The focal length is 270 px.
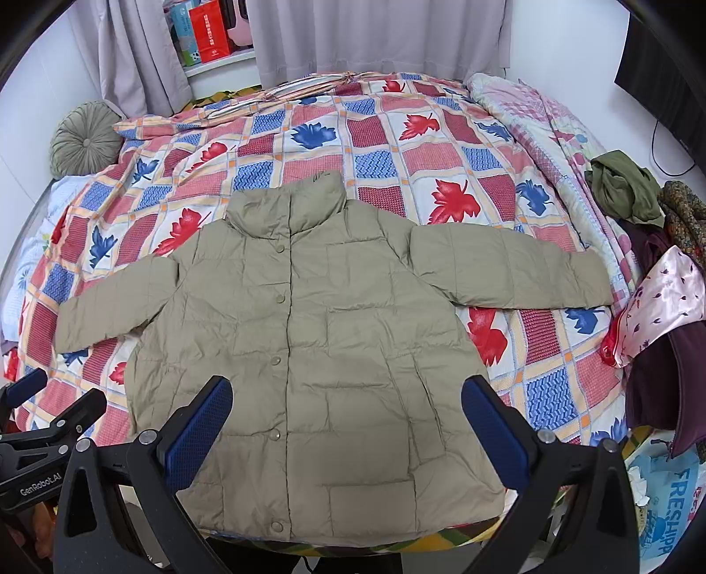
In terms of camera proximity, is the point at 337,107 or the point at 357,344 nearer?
the point at 357,344

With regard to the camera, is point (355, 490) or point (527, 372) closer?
point (355, 490)

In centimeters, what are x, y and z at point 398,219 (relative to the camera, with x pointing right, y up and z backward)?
(9.8, 15.4, -48.6)

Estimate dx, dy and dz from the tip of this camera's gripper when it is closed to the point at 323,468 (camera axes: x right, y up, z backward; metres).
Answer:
(-0.028, -0.163, -0.153)

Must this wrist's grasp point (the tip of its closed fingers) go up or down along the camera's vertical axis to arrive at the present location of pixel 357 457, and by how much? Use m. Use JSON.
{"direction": "down", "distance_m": 0.150}

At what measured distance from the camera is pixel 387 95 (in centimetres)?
68.9

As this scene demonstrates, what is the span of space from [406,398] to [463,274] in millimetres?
210

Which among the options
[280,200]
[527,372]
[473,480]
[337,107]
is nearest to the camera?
[473,480]

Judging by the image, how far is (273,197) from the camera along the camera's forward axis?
0.488m

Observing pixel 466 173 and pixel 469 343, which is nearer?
pixel 469 343

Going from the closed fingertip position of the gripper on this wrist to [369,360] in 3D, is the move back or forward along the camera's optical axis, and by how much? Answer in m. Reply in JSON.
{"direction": "forward", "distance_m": 0.234}

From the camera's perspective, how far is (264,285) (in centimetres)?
43.8

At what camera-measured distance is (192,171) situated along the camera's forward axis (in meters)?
0.591

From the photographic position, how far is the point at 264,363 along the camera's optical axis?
0.369 meters

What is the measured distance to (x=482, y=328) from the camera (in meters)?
0.382

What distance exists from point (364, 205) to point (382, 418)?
0.369 meters

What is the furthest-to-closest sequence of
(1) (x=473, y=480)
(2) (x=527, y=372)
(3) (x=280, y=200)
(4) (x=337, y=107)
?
1. (4) (x=337, y=107)
2. (3) (x=280, y=200)
3. (2) (x=527, y=372)
4. (1) (x=473, y=480)

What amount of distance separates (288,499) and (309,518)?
1.36 inches

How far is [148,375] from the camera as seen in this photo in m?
0.350

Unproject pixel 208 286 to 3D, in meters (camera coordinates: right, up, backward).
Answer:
(-0.242, 0.028, -0.435)

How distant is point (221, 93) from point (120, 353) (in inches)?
44.90

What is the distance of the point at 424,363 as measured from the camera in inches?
14.01

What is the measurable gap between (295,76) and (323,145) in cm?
51.6

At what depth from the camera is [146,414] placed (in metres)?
0.324

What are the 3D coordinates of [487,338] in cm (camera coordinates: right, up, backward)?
(21.5, -5.6, -37.3)

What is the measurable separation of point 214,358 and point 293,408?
0.483 feet

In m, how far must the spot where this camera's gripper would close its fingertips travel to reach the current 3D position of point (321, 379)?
0.232
